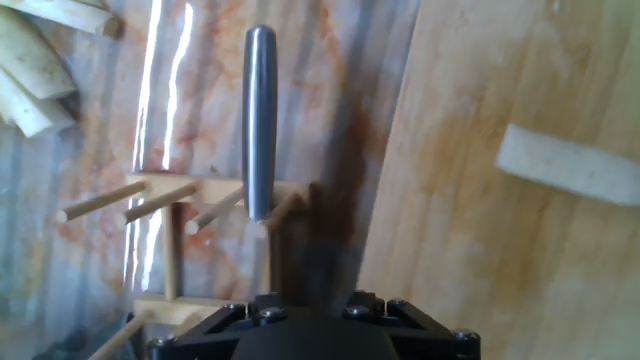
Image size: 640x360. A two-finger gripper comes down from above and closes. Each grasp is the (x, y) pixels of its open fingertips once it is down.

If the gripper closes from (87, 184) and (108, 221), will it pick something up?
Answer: Yes

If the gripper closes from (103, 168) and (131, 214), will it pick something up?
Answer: No

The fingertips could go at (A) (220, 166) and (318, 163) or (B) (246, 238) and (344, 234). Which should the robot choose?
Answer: A

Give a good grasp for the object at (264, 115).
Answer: [[238, 135], [302, 138]]

